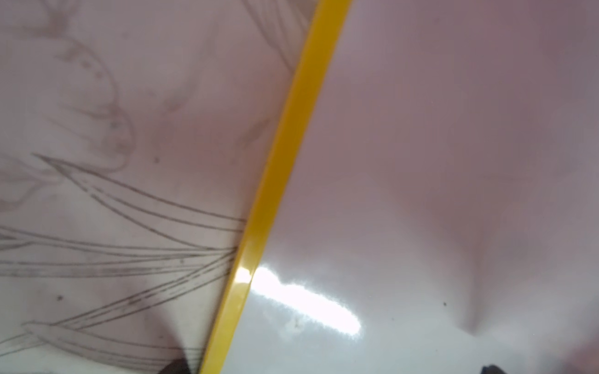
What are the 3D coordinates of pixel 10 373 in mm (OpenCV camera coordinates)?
(-78, 48, 91)

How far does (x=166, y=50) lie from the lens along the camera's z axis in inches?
2.58

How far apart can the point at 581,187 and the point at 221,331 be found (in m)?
0.114

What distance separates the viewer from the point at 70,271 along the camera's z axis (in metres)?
0.082

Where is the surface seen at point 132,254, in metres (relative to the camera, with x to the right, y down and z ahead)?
(-0.040, 0.016, 0.081)

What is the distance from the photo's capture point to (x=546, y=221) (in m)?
0.087

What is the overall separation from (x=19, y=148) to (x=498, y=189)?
0.370 feet

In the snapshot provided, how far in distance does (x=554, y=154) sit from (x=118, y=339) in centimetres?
13.0

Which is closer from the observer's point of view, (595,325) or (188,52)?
(188,52)

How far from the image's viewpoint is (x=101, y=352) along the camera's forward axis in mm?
92

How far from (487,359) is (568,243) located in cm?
5.2

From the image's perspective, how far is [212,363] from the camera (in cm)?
9.5

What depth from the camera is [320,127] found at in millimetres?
73

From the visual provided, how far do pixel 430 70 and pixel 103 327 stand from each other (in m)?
0.104

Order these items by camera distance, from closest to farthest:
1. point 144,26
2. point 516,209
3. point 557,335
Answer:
point 144,26 < point 516,209 < point 557,335

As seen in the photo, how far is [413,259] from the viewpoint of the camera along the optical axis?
88 mm

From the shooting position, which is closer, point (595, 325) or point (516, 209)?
point (516, 209)

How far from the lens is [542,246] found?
0.091 meters

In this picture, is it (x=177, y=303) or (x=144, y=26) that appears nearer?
(x=144, y=26)

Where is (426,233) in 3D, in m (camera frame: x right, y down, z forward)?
(0.037, 0.013, 0.085)

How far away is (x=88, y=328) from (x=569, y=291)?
155 mm

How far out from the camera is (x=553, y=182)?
3.22 inches

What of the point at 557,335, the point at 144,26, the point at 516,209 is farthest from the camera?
the point at 557,335
